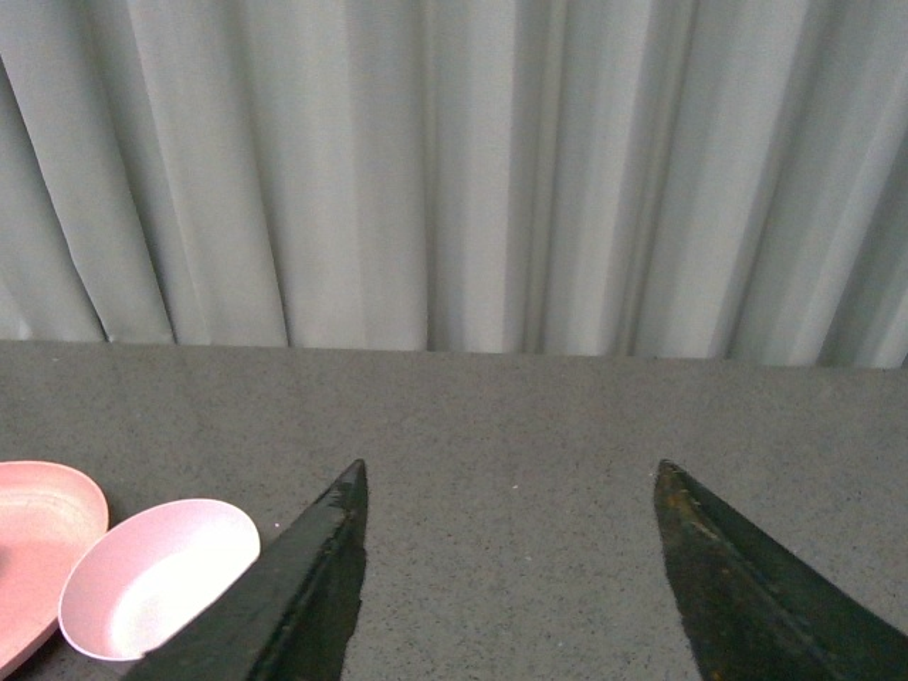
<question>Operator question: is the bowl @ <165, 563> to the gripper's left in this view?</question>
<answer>yes</answer>
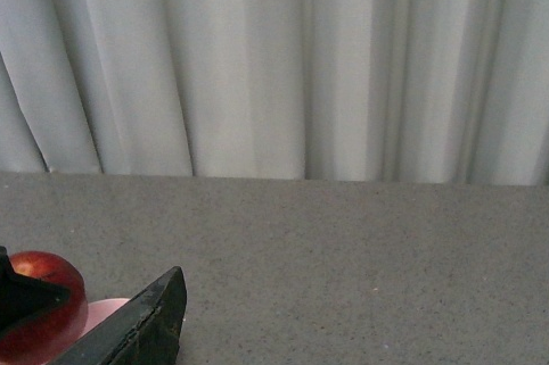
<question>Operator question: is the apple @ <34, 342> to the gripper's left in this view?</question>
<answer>yes</answer>
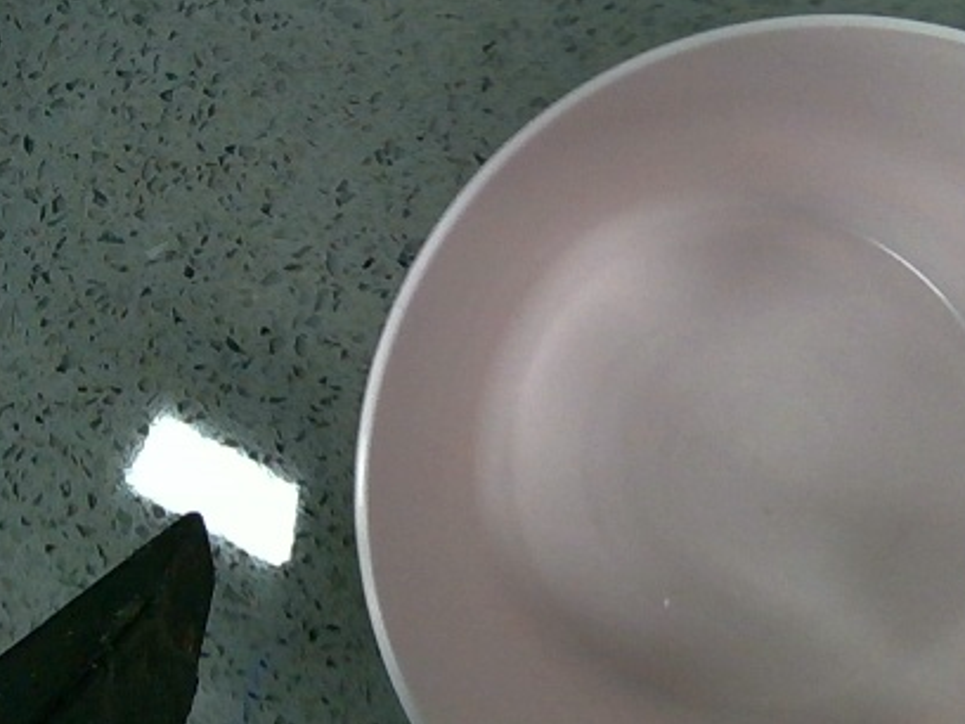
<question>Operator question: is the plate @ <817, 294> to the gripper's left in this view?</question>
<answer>no</answer>
